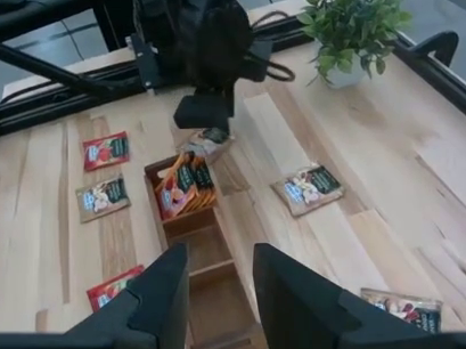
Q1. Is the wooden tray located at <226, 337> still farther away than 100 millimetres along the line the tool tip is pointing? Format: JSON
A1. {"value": true}

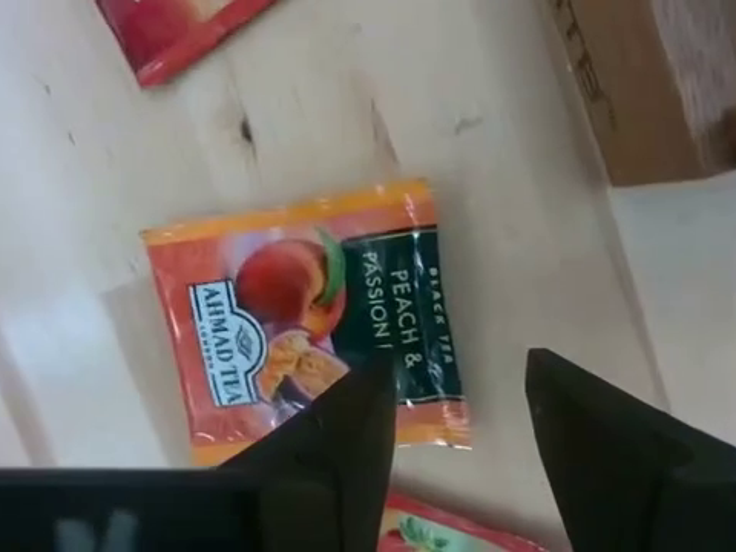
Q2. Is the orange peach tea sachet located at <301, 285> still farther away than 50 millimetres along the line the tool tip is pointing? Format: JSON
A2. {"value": false}

